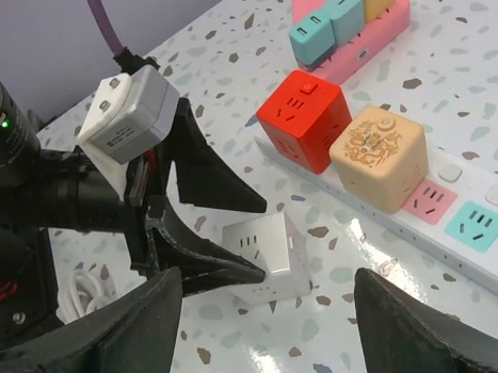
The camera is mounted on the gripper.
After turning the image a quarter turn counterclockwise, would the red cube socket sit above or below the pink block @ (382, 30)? below
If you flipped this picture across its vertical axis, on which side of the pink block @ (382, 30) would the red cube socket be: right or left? right
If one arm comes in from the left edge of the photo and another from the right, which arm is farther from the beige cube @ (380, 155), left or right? left
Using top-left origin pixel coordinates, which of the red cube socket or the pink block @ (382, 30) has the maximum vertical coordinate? the red cube socket
